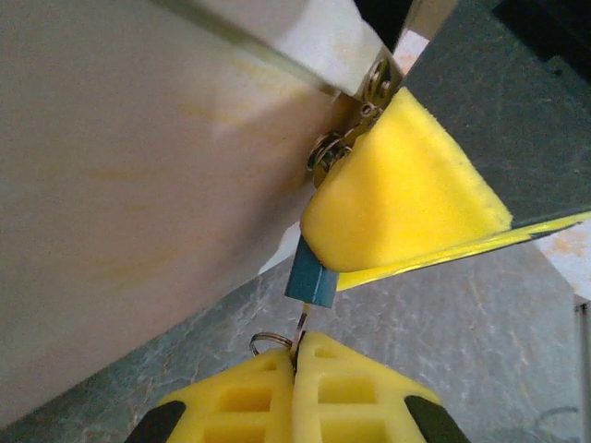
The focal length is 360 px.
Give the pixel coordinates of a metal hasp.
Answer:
[343, 152]

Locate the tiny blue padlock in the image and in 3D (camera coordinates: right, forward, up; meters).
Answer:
[311,281], at (0.005, 0.081, -0.013)

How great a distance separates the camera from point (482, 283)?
0.407 metres

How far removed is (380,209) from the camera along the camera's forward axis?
0.241ft

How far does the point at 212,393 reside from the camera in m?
0.066

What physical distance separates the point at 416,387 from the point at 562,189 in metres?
0.047

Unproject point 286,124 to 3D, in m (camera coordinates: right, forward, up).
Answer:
(-0.001, 0.073, 0.020)

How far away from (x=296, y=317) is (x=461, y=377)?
0.520 ft

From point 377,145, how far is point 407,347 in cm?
23.4

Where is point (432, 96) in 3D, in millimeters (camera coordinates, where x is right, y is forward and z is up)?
(29, 75, 26)

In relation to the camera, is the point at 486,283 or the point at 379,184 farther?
the point at 486,283

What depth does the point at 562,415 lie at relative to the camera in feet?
1.125

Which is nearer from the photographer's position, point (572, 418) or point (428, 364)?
point (428, 364)

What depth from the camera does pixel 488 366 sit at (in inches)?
12.47

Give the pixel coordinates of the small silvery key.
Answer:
(302, 323)

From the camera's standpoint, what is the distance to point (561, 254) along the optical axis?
2.071 ft

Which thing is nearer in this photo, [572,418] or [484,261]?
[572,418]

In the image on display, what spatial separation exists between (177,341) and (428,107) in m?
0.152

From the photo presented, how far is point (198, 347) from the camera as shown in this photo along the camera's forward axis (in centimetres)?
17.7

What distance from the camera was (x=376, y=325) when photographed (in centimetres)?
26.3
